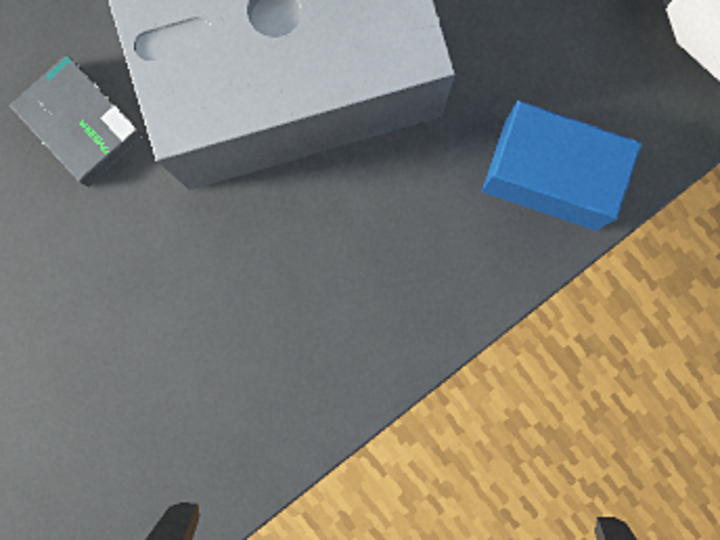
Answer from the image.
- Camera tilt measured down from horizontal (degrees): 84
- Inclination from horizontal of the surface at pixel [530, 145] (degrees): 0
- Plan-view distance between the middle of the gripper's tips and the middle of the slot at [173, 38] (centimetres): 22
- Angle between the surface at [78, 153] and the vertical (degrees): 90
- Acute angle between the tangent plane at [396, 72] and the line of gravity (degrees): 90
